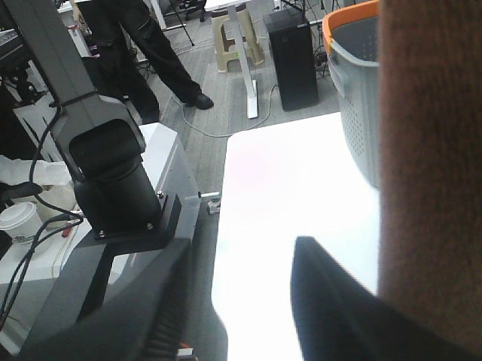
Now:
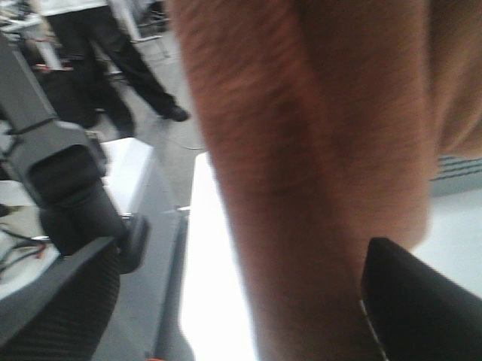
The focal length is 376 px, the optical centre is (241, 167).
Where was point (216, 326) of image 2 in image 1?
[250, 303]
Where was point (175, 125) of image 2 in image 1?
[198, 113]
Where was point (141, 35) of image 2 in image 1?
[166, 24]
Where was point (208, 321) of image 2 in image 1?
[242, 298]
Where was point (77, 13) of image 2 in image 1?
[108, 1]
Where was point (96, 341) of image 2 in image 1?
on the gripper
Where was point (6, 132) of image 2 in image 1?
[50, 105]
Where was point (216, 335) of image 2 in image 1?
[250, 312]
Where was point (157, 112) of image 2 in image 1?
[181, 100]
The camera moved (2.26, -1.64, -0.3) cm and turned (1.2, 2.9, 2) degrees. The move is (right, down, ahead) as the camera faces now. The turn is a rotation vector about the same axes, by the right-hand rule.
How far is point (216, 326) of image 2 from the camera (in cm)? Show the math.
In image 1: (250, 303)
Lens distortion: small
With the camera's turn undone = (250, 303) rotated by (-1.2, -2.9, -2) degrees = (236, 312)
Parallax in x = 236 - 216 = 20 px
Pixels from centre = 236 - 241 = -5 px
Depth = (focal length × move right - pixels from centre × move ahead) / parallax = (376 × 2.26 - (-5) × (-0.3)) / 20 = (849.76 - 1.5) / 20 = 848.26 / 20 = 42.4 cm
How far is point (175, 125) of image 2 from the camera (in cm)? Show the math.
In image 1: (198, 113)
Lens distortion: small
With the camera's turn undone = (198, 113) rotated by (-1.2, -2.9, -2) degrees = (177, 123)
Parallax in x = 177 - 175 = 2 px, too small to triangulate
Depth by eye ≈ 283.7 cm
